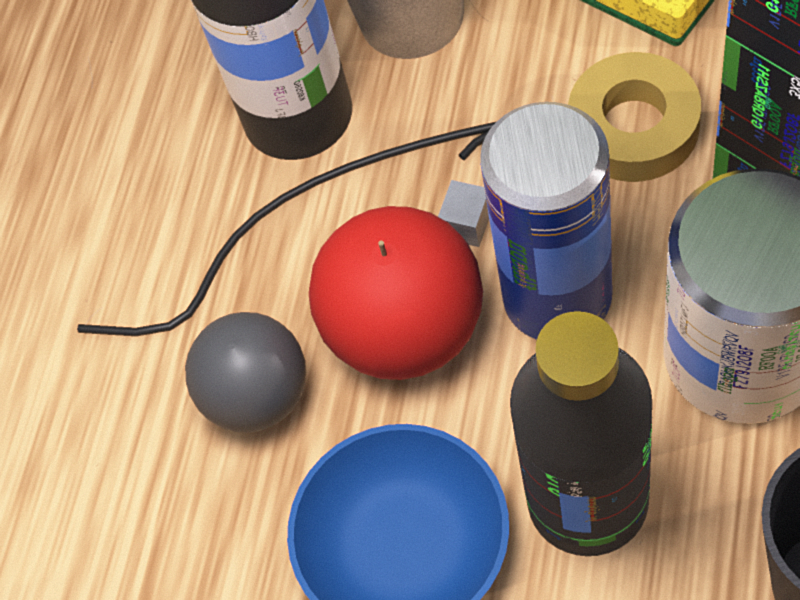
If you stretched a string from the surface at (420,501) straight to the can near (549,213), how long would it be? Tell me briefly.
roughly 6 inches

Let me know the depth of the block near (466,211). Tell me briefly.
Its depth is about 29 inches.

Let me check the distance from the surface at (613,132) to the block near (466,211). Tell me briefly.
About 3 inches apart.

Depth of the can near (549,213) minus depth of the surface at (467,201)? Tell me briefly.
-5 inches, approximately.

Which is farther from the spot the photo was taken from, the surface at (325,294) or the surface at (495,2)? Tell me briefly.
That would be the surface at (495,2).

